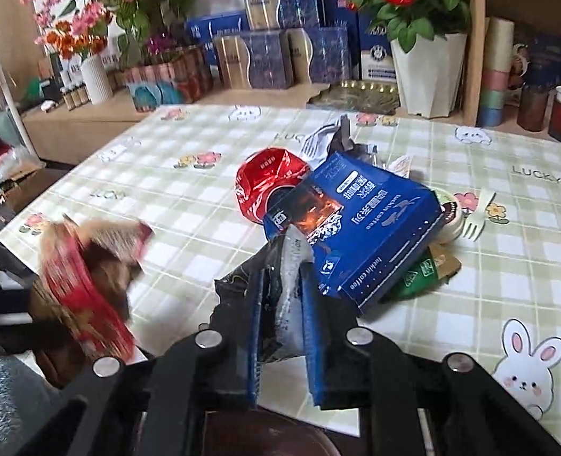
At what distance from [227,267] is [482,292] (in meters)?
0.267

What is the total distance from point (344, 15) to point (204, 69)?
17.78 inches

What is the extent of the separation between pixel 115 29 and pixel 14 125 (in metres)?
0.853

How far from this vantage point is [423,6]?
444 millimetres

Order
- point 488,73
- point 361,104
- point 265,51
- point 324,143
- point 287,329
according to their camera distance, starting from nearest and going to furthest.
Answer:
point 287,329 < point 324,143 < point 488,73 < point 361,104 < point 265,51

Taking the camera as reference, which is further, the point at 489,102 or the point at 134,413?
the point at 489,102

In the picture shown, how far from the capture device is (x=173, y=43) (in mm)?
968

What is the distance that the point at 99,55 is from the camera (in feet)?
3.366

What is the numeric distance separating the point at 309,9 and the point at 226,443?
37.63 inches

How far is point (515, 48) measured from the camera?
54.9 cm

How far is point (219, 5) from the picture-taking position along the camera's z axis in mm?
945

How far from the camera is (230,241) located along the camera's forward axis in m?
0.381

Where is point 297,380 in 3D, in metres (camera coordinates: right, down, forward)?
(0.013, 0.125, 0.247)

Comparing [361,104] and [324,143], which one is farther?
[361,104]

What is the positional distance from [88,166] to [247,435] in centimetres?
58.6

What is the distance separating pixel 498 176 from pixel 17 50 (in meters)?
2.256

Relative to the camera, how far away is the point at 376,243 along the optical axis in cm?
25.4

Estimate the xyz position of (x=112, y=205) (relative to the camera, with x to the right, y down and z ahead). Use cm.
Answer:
(-26.6, -3.1, 47.2)

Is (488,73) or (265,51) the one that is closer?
(488,73)

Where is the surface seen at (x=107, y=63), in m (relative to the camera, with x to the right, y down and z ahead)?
(-0.749, -0.687, 1.142)

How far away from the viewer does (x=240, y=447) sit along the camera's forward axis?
44.6cm

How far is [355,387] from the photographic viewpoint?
0.070 metres

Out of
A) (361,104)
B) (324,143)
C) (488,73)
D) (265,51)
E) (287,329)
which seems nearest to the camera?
(287,329)
